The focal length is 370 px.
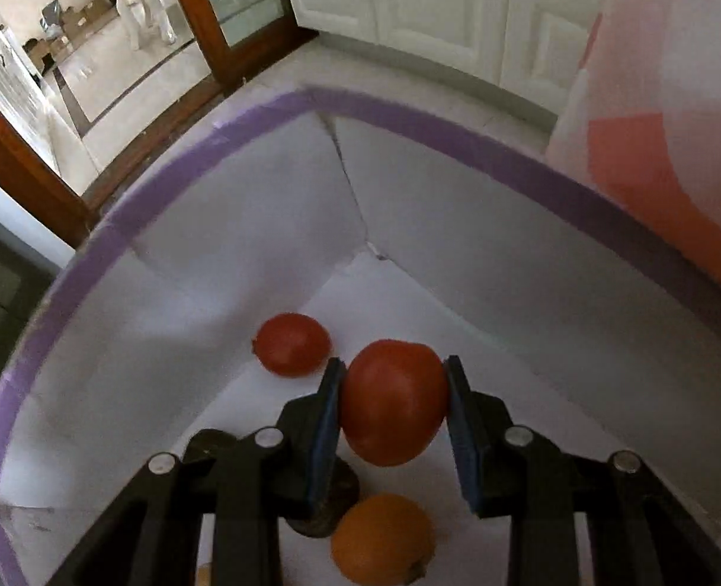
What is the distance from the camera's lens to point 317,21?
0.934 metres

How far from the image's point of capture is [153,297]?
0.420 feet

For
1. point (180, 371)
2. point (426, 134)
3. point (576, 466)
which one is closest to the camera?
point (576, 466)

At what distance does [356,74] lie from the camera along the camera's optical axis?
0.954 metres

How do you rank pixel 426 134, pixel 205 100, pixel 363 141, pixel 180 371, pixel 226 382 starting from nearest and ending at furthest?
pixel 426 134 → pixel 363 141 → pixel 180 371 → pixel 226 382 → pixel 205 100

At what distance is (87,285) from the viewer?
10.3 centimetres

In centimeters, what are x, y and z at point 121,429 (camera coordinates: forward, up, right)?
(14.3, -6.7, -12.0)

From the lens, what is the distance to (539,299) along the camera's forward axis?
0.117 metres

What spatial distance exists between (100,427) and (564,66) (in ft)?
2.784

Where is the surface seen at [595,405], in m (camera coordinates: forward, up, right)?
(0.137, -0.054, 0.107)

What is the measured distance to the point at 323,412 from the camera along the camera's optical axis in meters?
0.092

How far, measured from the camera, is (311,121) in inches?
4.62

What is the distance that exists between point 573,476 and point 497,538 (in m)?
0.107

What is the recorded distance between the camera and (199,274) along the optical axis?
139 millimetres

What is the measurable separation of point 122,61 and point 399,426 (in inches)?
98.79

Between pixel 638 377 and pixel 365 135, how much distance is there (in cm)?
12.9

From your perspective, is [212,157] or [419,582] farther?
[419,582]

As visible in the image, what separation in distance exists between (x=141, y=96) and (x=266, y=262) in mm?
1657

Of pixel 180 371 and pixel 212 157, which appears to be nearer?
pixel 212 157

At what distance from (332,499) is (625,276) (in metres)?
0.139

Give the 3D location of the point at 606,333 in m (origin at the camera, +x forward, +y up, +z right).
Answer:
(0.099, -0.014, 0.080)

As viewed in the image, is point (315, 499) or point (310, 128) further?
point (310, 128)

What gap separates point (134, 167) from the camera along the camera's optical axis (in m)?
1.009
